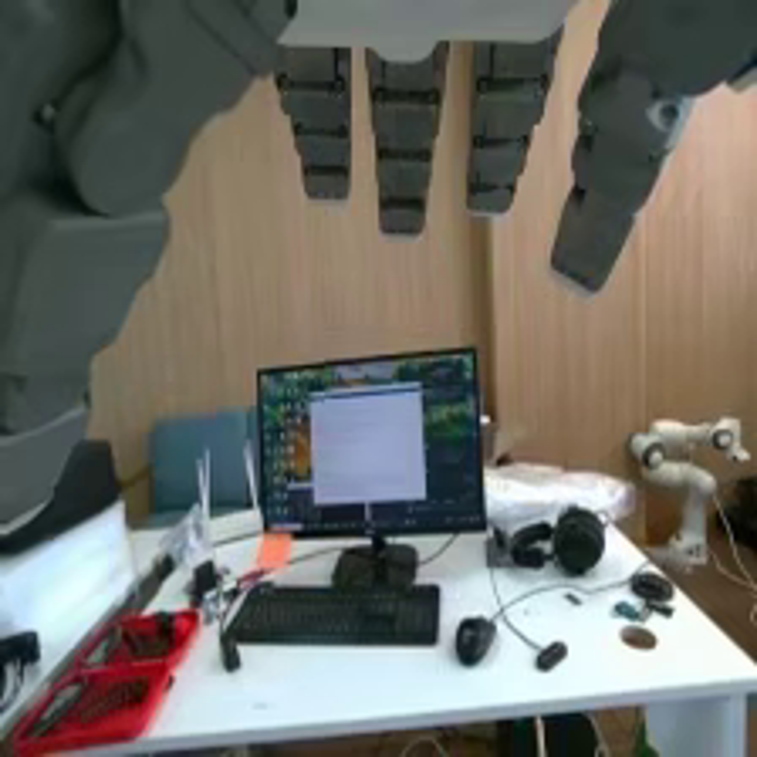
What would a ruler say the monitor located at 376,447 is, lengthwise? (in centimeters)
52.9 cm
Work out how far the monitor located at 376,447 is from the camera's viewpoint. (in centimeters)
109.7 cm
